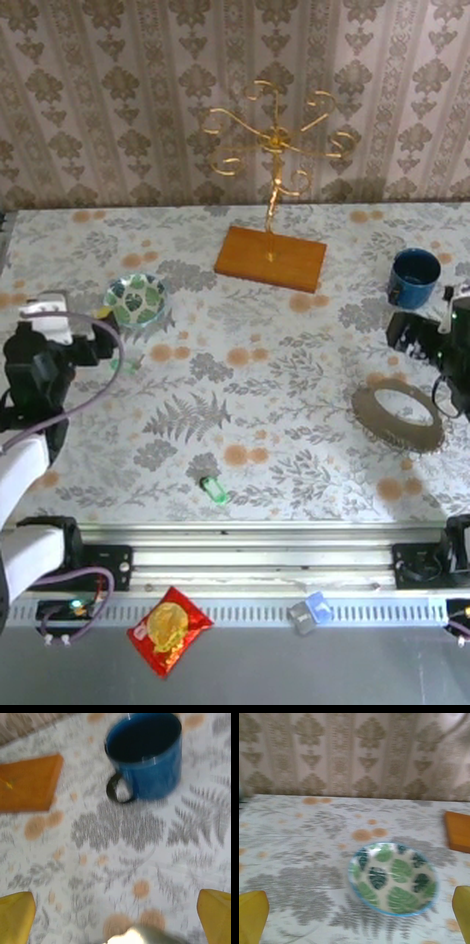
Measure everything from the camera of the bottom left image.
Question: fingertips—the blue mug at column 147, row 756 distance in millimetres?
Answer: 228 mm

